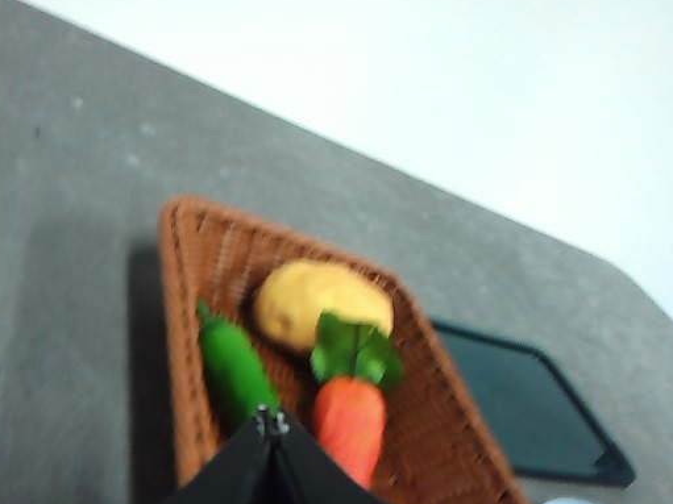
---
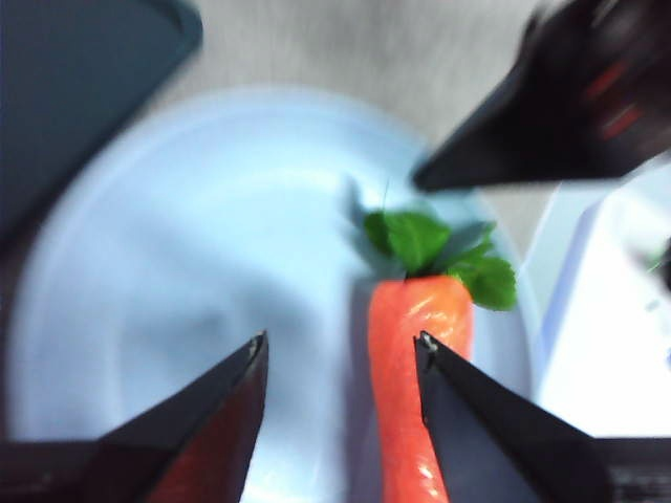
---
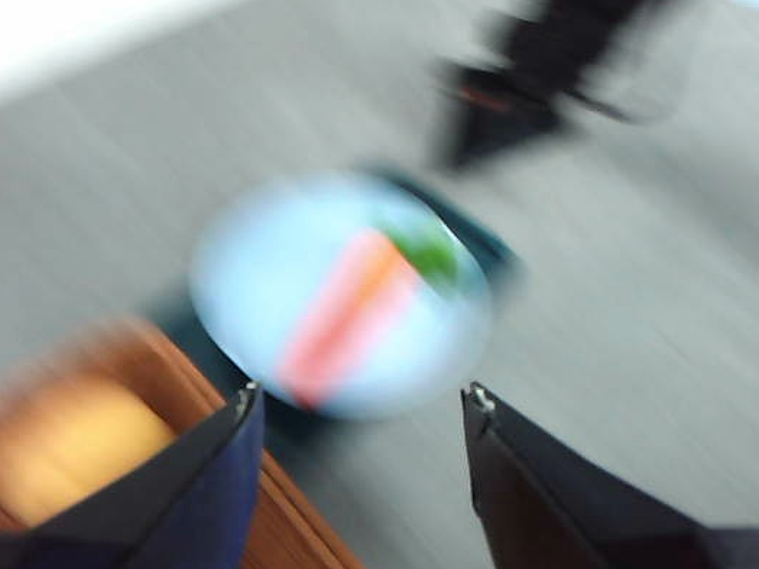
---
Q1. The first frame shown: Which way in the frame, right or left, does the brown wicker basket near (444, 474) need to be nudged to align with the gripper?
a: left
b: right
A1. a: left

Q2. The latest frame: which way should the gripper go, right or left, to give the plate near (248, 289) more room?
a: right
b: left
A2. a: right

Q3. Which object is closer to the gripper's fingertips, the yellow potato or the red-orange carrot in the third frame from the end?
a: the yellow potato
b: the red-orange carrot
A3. b: the red-orange carrot

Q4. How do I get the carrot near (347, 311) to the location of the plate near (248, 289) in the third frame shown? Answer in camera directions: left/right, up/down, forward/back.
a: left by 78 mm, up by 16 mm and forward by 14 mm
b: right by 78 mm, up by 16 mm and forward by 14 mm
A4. a: left by 78 mm, up by 16 mm and forward by 14 mm

